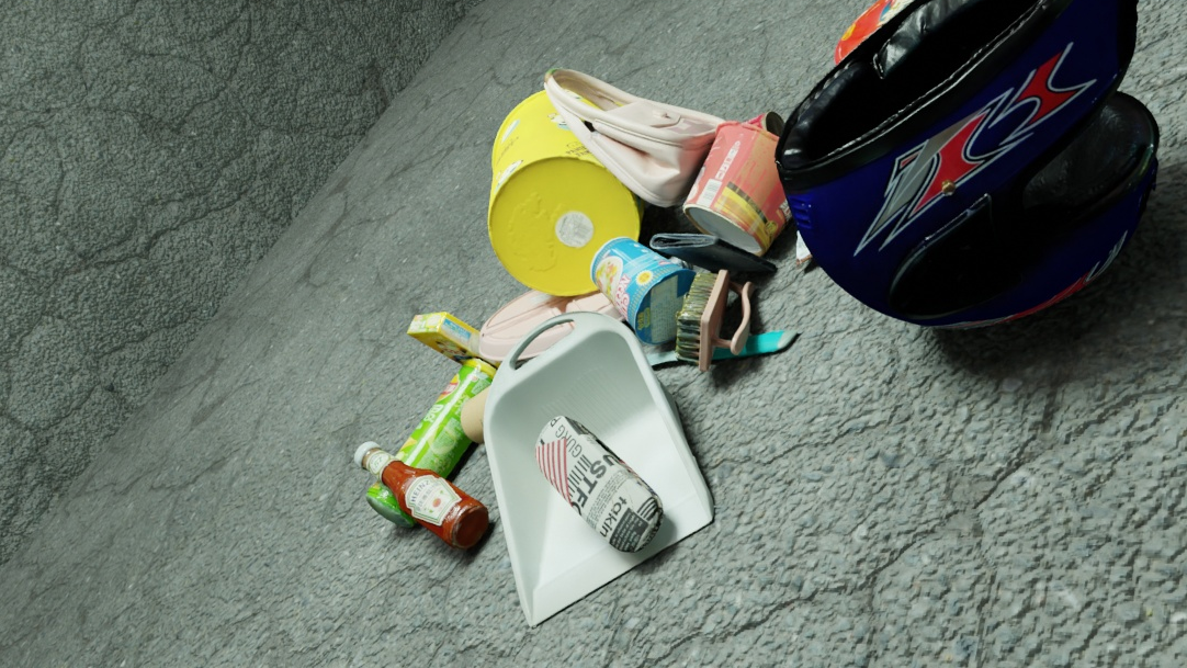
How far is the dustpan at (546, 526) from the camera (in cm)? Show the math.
Edges: (512, 349), (632, 569)
Real span: about 24.9 cm
Span in the image = sqrt((632 - 512)^2 + (569 - 349)^2) = 251 px
Focal length: about 1010 px
Depth = focal length * real span / span in the image = 1010 * 24.9 / 251 = 100.2 cm
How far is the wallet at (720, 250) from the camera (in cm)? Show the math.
Edges: (655, 234), (774, 272)
Real span: about 14.2 cm
Span in the image = sqrt((774 - 655)^2 + (272 - 234)^2) = 125 px
Depth = focal length * real span / span in the image = 1010 * 14.2 / 125 = 114.7 cm
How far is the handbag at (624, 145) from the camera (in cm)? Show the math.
Edges: (543, 86), (713, 141)
Real span: about 22.0 cm
Span in the image = sqrt((713 - 543)^2 + (141 - 86)^2) = 179 px
Depth = focal length * real span / span in the image = 1010 * 22.0 / 179 = 124.1 cm
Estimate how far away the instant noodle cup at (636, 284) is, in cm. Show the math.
Edges: (590, 267), (680, 309)
Real span: about 11.3 cm
Span in the image = sqrt((680 - 590)^2 + (309 - 267)^2) = 99 px
Depth = focal length * real span / span in the image = 1010 * 11.3 / 99 = 115.3 cm
